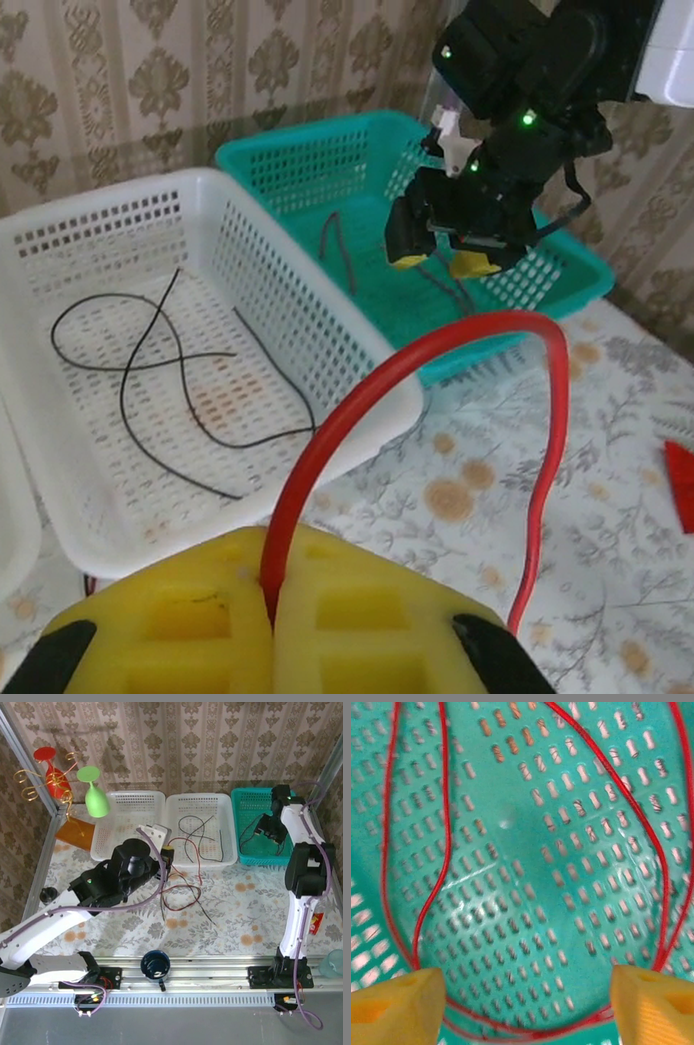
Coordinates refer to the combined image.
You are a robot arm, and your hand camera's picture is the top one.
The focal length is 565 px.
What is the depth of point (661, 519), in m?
0.47
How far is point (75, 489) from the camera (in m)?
0.38
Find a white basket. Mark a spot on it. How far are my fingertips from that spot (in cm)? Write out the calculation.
Where the fingertips would meet: at (274, 553), depth ≈ 9.4 cm
White basket: at (86, 204), depth ≈ 52.7 cm
Ahead = object depth − fingertip depth = 52.7 − 9.4 = 43.3 cm
Right of the fingertips ≈ -16.9 cm
Down from the fingertips ≈ -16.9 cm
Total distance = √(ahead² + right² + down²) = √(43.3² + (-16.9)² + (-16.9)²) = 49.5 cm
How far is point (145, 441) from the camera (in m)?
0.48
